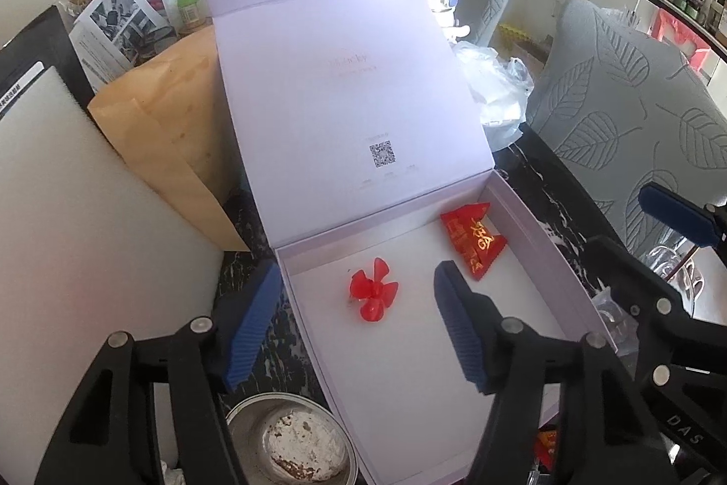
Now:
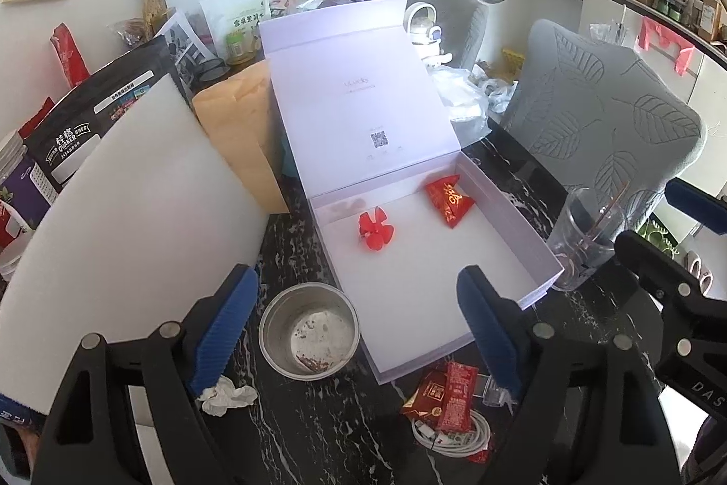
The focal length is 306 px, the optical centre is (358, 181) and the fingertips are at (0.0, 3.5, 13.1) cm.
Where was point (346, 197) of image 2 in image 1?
[331, 241]
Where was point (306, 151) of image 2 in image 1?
[269, 173]
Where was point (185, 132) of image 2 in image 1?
[80, 153]
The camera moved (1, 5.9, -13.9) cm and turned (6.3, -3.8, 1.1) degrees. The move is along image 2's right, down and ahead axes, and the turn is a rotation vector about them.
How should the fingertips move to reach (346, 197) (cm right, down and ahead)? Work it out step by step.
Match in image 1: (331, 241)
Lens distortion: small
With the camera's turn undone = (331, 241) rotated by (-6.3, 3.8, -1.1) degrees = (352, 277)
Parallax in y = 277 - 197 = 80 px
Pixels from centre = 277 - 181 = 96 px
Depth = (focal length · move down - pixels from centre · move ahead) / parallax = (306 · 5.9 - 96 · (-13.9)) / 80 = (1805.4 - (-1334.4)) / 80 = 3139.8 / 80 = 39.2 cm
Right of the camera = (x - centre x) · depth / focal length = (346 - 358) · 39.2 / 306 = -1.5 cm
Down from the camera = (y - centre y) · depth / focal length = (197 - 181) · 39.2 / 306 = 2.0 cm
From the fingertips = (right, down, depth) - fingertips = (-1.5, 2.0, 39.2) - (0.0, 3.5, 13.1) = (-1.5, -1.5, 26.1) cm
If I closed now, would that point be between the fingertips? no
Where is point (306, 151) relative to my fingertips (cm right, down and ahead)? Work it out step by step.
Match in image 1: (269, 173)
Lens distortion: small
With the camera's turn undone = (269, 173) rotated by (-6.3, 3.8, -1.1) degrees = (291, 208)
Parallax in y = 208 - 151 = 57 px
Pixels from centre = 208 - 181 = 27 px
Depth = (focal length · move down - pixels from centre · move ahead) / parallax = (306 · 5.9 - 27 · (-13.9)) / 57 = (1805.4 - (-375.3)) / 57 = 2180.7 / 57 = 38.3 cm
Right of the camera = (x - centre x) · depth / focal length = (306 - 358) · 38.3 / 306 = -6.5 cm
Down from the camera = (y - centre y) · depth / focal length = (151 - 181) · 38.3 / 306 = -3.8 cm
From the fingertips = (right, down, depth) - fingertips = (-6.5, -3.8, 38.3) - (0.0, 3.5, 13.1) = (-6.5, -7.3, 25.2) cm
If I closed now, would that point be between the fingertips? no
